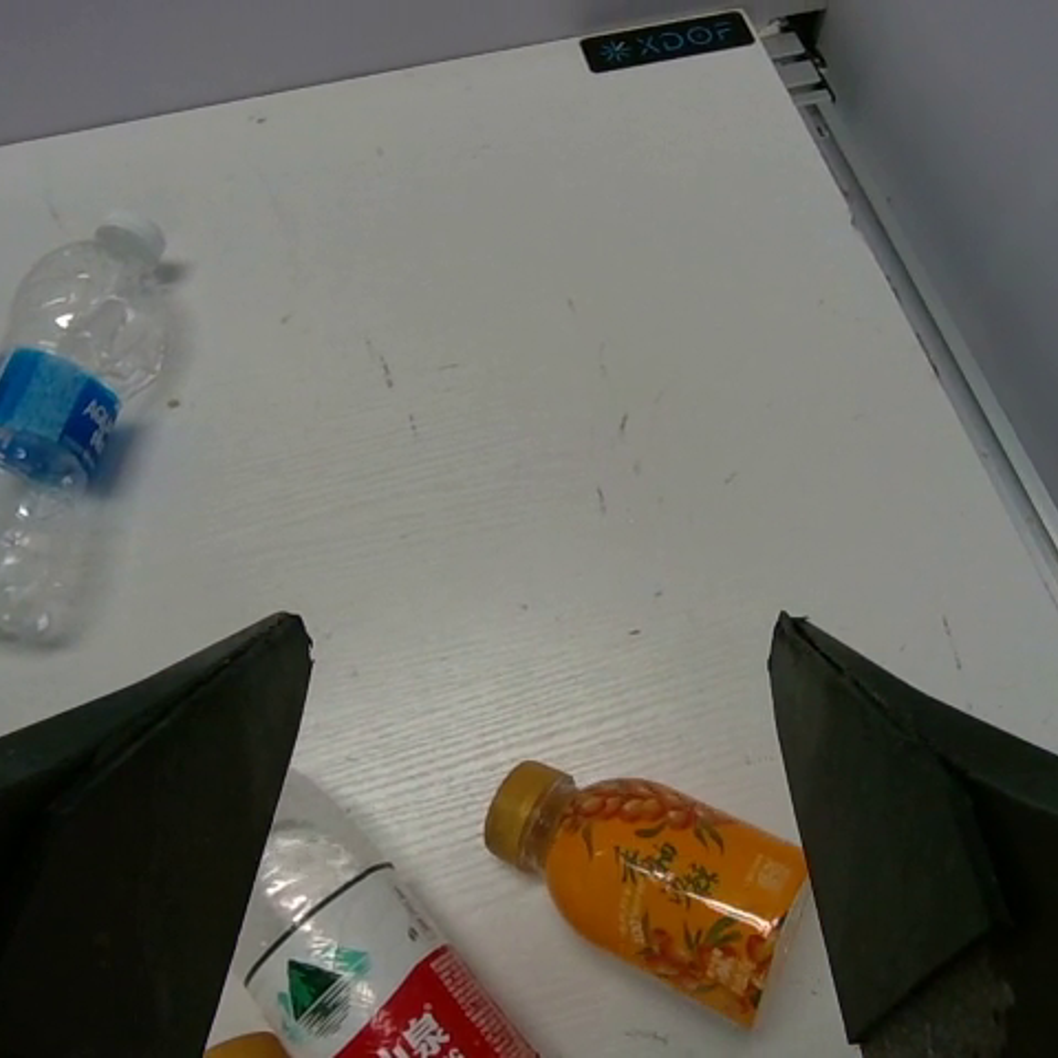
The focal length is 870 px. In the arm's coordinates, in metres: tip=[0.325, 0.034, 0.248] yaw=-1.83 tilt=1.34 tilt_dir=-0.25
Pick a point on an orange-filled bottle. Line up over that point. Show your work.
Orange-filled bottle: pixel (677, 887)
Going straight down, the gripper lands at: (577, 809)
Offset right in the picture ≈ 0.035 m
Offset up in the picture ≈ -0.028 m
Picture right, in the arm's axes = (cos(yaw), sin(yaw)) = (cos(-1.83), sin(-1.83)) = (-0.256, -0.967)
Picture up, in the arm's axes = (-sin(yaw), cos(yaw)) = (0.967, -0.256)
Move = offset right × picture right + offset up × picture up = 0.035 × (-0.256, -0.967) + (-0.028) × (0.967, -0.256) = (-0.036, -0.027) m
Goal = tip + move = (0.325, 0.034) + (-0.036, -0.027) = (0.289, 0.007) m
Length of the move = √((-0.036)² + (-0.027)²) = 0.045 m
Lined up to begin with (within 0.02 m)? 0.045 ≥ 0.02, so no
